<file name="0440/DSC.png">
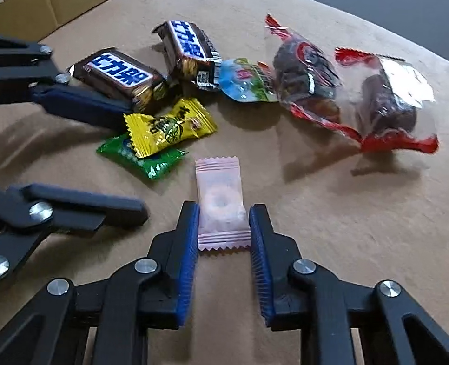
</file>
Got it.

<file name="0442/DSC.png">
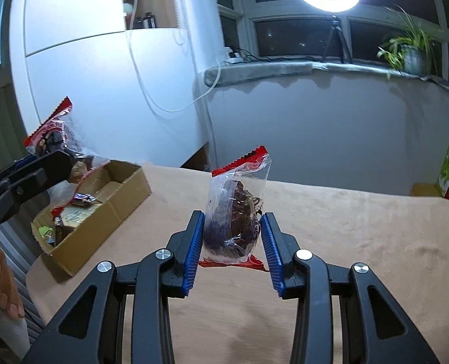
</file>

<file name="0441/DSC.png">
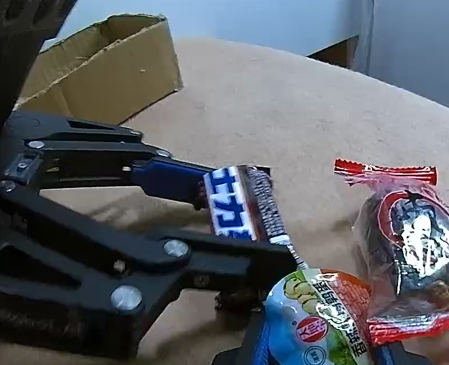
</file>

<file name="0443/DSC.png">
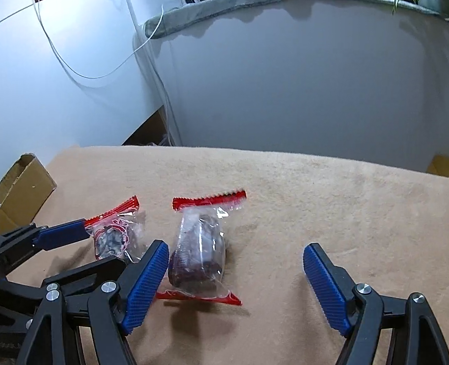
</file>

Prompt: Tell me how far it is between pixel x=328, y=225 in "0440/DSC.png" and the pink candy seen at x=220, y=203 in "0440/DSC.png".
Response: 51 millimetres.

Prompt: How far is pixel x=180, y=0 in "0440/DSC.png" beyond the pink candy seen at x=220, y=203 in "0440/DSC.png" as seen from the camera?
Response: 111 millimetres.

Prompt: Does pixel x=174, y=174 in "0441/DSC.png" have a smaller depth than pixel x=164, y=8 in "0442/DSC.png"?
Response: Yes.

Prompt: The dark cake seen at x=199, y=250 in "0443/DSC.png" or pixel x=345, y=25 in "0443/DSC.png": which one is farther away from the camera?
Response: Pixel x=345, y=25 in "0443/DSC.png".

